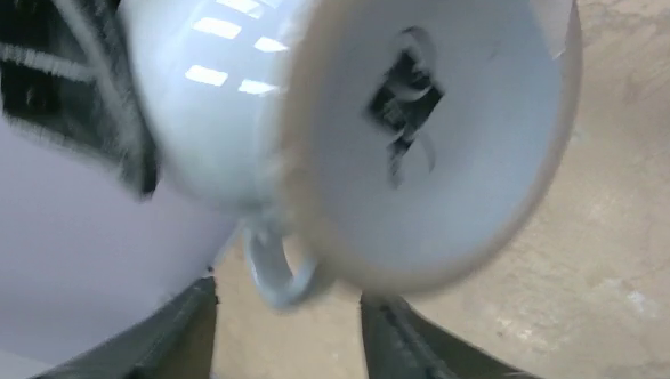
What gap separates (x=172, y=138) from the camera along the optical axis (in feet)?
0.38

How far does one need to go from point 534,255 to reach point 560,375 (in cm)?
10.4

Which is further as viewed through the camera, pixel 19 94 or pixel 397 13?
pixel 19 94

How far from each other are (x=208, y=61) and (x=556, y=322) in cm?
38.5

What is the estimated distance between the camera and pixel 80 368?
77 mm

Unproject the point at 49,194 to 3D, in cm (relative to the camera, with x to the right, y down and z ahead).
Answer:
(-38.6, 0.6, 63.8)

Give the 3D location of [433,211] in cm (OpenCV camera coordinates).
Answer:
(2.1, 0.5, 10.8)

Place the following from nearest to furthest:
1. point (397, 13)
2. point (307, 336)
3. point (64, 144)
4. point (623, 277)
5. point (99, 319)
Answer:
1. point (397, 13)
2. point (64, 144)
3. point (623, 277)
4. point (307, 336)
5. point (99, 319)

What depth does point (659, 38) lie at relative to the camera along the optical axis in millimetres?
474

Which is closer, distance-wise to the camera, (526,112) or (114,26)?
(526,112)

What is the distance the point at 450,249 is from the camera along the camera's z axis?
10.7 centimetres

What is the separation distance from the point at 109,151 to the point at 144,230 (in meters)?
0.64

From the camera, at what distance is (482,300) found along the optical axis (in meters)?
0.45

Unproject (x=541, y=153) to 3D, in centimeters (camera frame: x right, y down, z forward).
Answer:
(4.3, -0.7, 10.8)

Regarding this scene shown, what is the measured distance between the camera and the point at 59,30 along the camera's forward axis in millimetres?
151

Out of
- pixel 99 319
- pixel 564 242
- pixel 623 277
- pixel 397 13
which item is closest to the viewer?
pixel 397 13

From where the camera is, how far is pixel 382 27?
9.1 cm

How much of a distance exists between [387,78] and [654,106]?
0.44m

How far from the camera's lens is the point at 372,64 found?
0.306 feet

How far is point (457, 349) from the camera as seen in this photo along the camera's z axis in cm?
9.3

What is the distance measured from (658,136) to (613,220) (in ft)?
0.26

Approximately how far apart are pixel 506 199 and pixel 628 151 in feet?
1.28

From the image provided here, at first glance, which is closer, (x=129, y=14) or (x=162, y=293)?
(x=129, y=14)
